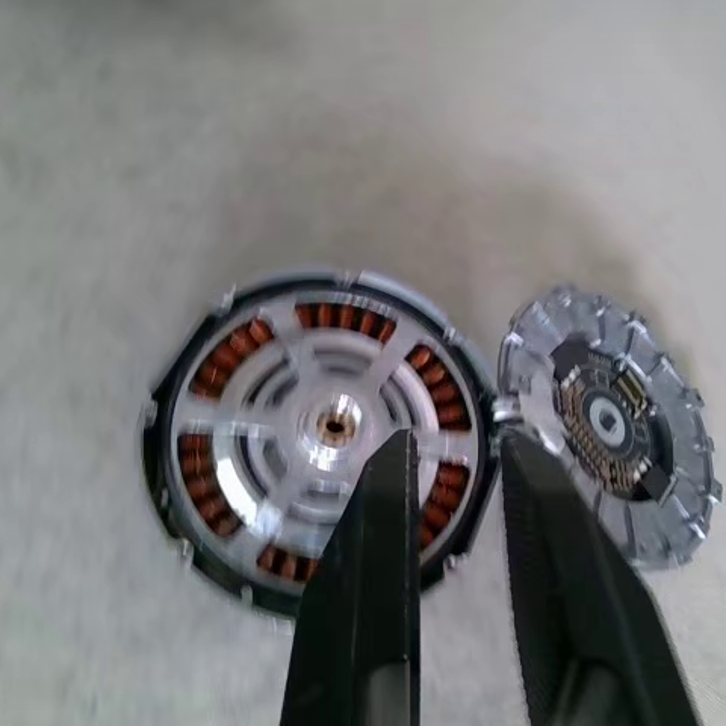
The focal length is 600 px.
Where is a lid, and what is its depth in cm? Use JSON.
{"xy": [589, 381], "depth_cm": 19.8}
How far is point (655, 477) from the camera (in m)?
0.193
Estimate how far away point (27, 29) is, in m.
0.206
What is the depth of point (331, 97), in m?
0.232
